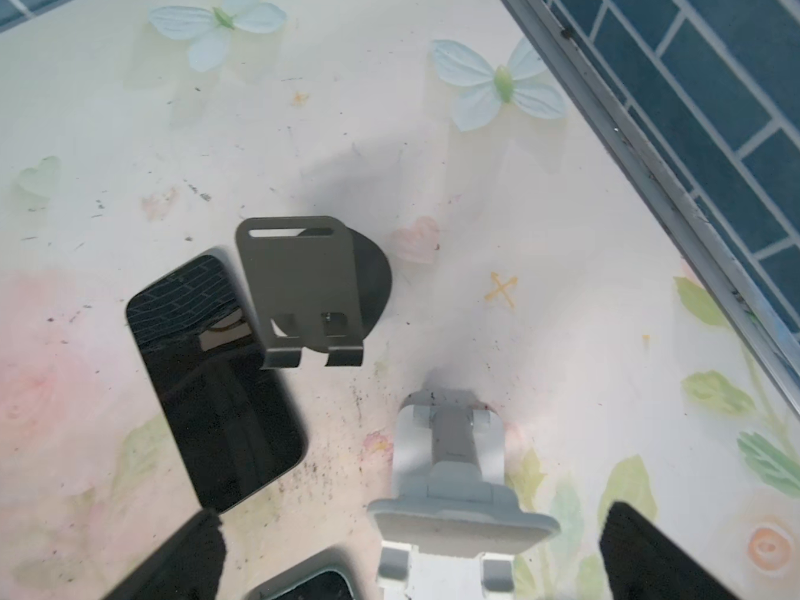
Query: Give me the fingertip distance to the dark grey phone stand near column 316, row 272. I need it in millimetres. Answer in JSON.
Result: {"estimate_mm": 140}
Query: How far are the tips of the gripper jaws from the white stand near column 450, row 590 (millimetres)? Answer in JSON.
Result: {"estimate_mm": 171}
